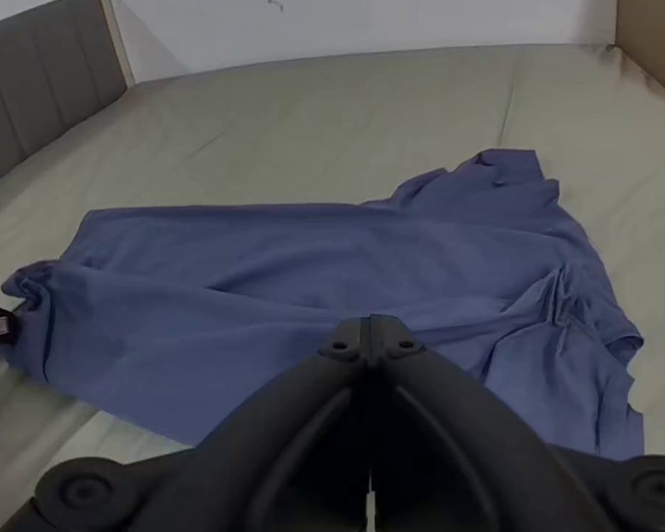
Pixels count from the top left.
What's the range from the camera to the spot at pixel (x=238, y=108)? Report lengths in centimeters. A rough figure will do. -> Approximately 80 cm.
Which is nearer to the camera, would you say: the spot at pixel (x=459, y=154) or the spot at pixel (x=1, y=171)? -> The spot at pixel (x=459, y=154).
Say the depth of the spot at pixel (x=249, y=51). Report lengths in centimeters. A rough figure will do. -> Approximately 107 cm.
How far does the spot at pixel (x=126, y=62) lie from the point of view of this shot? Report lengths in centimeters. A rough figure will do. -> Approximately 117 cm.
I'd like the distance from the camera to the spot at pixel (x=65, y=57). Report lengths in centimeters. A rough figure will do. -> Approximately 92 cm.
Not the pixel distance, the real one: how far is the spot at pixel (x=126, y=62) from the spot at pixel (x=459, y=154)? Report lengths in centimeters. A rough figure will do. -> Approximately 120 cm.
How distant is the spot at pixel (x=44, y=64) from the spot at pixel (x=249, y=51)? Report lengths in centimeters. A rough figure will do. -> Approximately 60 cm.
